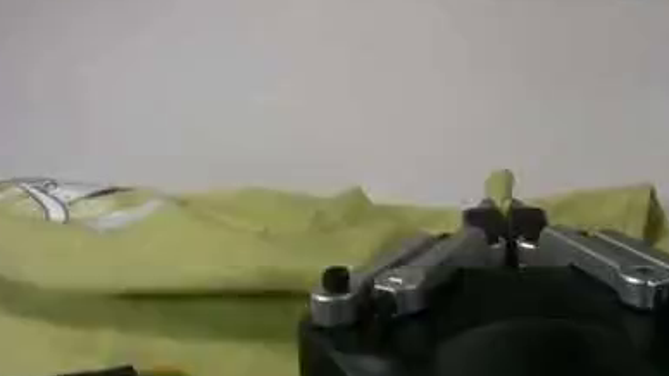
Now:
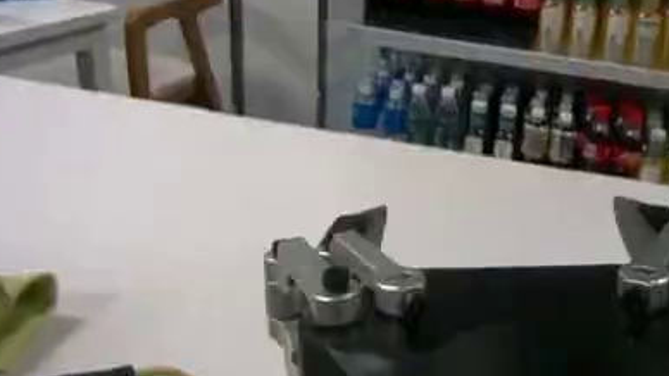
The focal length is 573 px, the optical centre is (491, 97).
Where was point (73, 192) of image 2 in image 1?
[221, 51]
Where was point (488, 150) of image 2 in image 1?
hidden
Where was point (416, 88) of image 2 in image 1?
out of view
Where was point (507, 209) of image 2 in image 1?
out of view
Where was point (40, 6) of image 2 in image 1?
out of view
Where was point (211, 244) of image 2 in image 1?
[363, 89]
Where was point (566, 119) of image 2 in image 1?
out of view
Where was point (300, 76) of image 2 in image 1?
out of view
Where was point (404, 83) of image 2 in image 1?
out of view
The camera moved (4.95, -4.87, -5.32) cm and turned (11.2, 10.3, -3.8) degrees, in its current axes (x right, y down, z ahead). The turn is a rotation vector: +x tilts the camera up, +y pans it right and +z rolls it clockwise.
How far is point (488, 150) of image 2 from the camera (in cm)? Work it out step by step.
In image 1: hidden, so can't triangulate
Depth ≈ 145.0 cm
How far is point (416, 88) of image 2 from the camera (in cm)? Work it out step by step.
In image 1: out of view, so can't triangulate
Depth ≈ 141.0 cm
